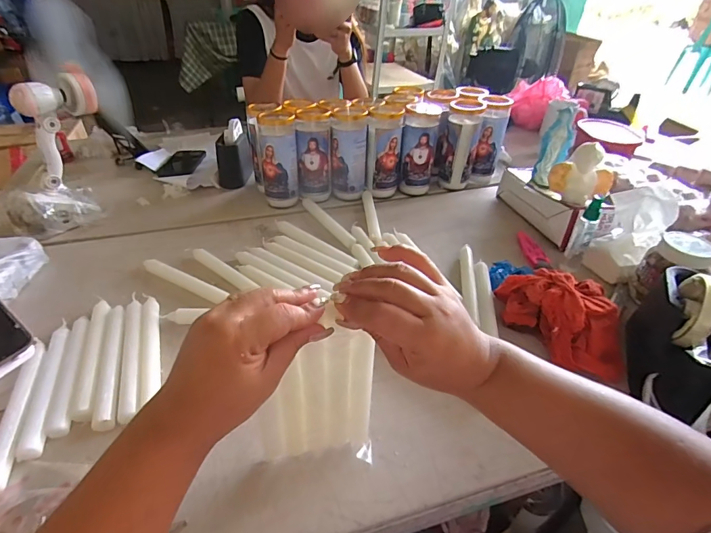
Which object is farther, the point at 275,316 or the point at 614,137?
the point at 614,137

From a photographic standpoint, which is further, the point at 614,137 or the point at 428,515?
the point at 614,137

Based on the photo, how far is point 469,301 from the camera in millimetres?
614

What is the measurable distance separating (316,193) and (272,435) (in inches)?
23.78

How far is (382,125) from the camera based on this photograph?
2.769ft

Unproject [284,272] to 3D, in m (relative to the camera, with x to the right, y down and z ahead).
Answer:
(-0.116, 0.010, 0.648)

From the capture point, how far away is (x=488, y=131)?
0.927 meters

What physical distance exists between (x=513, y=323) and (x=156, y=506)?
492mm

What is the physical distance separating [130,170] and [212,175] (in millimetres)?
238

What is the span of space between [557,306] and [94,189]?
38.41 inches

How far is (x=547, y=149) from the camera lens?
0.837 metres

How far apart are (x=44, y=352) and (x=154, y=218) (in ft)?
1.284

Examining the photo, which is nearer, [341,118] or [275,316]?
[275,316]

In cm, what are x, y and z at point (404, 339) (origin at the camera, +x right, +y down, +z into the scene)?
(3.2, 5.0, 27.4)

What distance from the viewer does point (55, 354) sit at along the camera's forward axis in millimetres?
500

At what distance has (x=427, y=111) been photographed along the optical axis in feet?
2.777

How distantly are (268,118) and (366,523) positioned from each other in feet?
2.310

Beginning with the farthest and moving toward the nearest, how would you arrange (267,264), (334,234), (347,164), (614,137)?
(614,137) → (347,164) → (334,234) → (267,264)

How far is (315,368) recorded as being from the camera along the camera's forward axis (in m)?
0.339

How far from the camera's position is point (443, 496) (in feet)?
1.343

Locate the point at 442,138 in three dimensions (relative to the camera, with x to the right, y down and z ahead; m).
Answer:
(0.198, -0.296, 0.940)

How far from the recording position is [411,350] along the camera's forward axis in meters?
0.276

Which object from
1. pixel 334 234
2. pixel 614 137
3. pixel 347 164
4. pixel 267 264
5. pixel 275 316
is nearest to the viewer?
pixel 275 316
